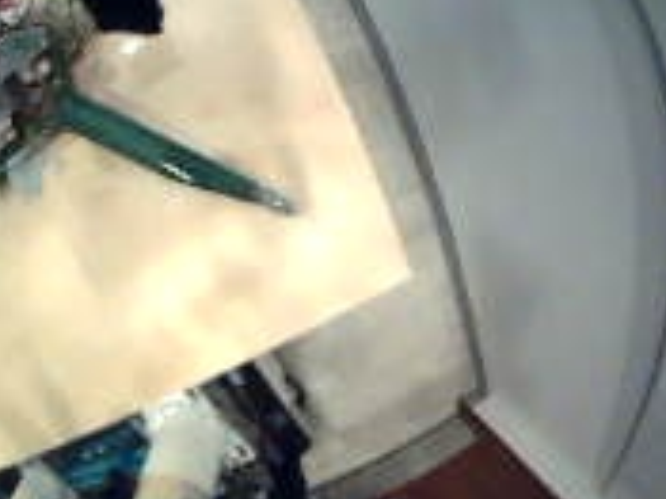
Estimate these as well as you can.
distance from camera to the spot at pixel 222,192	25.5 cm.
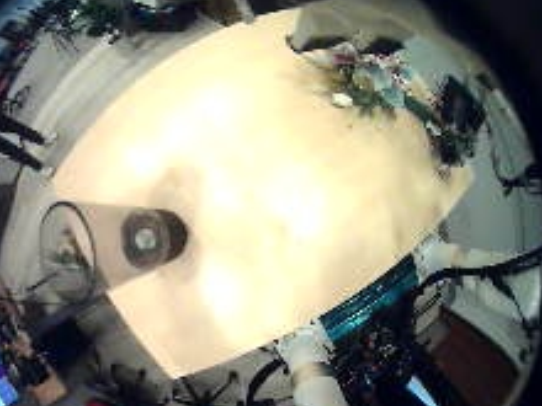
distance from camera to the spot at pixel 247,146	39.7 cm.
